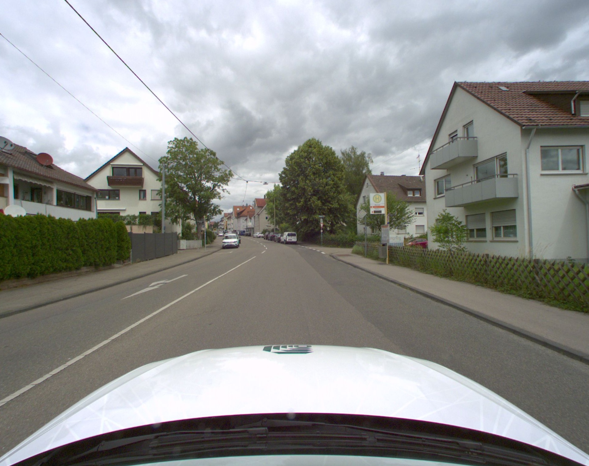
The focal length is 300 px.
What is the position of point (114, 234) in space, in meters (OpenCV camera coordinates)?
(-9.62, 0.09, 15.45)

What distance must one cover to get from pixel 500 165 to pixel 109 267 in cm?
2356

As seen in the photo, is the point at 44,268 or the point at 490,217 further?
the point at 490,217

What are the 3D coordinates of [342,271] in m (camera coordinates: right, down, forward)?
(1.94, 1.54, 12.20)

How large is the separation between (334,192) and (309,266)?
3126cm

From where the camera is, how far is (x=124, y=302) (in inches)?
291

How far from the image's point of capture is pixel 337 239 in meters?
40.3

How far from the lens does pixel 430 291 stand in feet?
24.7

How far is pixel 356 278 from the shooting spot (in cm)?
998

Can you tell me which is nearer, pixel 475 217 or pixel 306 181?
pixel 475 217

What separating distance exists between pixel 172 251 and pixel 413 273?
20409 mm

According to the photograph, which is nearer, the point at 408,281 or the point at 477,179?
the point at 408,281

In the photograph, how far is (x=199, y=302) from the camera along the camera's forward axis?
686 cm

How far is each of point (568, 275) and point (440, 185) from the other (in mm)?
18876

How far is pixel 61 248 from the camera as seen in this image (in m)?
11.9

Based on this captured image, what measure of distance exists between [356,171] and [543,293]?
6042 centimetres

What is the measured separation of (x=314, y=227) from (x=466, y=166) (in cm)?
2543

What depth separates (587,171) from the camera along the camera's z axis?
14.7 meters

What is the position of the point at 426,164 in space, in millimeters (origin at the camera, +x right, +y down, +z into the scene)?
(10117, -5214, 23283)

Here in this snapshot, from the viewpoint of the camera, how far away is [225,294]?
7532 millimetres

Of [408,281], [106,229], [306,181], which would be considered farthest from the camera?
[306,181]

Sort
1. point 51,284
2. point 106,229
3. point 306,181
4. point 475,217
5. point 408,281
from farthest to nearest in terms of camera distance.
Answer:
point 306,181 > point 475,217 > point 106,229 > point 51,284 > point 408,281

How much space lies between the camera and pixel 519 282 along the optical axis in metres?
7.24
